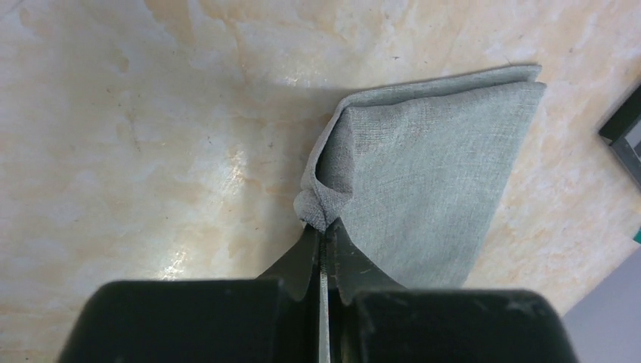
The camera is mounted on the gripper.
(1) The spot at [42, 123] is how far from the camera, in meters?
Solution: Its depth is about 0.138 meters.
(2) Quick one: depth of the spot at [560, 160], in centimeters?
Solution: Roughly 33.8 centimeters.
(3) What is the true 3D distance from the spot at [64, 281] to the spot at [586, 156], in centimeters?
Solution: roughly 47.5 centimeters
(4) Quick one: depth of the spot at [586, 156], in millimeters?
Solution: Maybe 356 millimeters.
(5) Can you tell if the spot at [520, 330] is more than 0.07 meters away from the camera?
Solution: No.
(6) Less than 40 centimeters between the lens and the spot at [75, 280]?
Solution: Yes.
